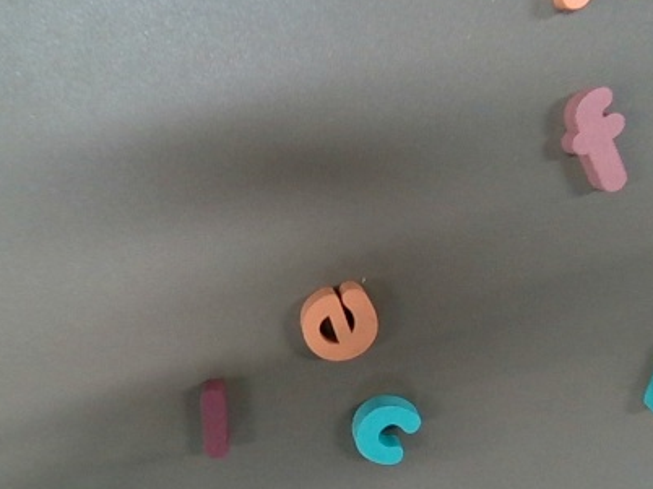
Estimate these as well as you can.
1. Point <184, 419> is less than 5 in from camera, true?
No
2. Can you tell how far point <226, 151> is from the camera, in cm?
19.6 cm
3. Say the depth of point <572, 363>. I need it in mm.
232 mm
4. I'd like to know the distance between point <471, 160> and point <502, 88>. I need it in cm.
2.3 cm
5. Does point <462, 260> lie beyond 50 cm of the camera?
No
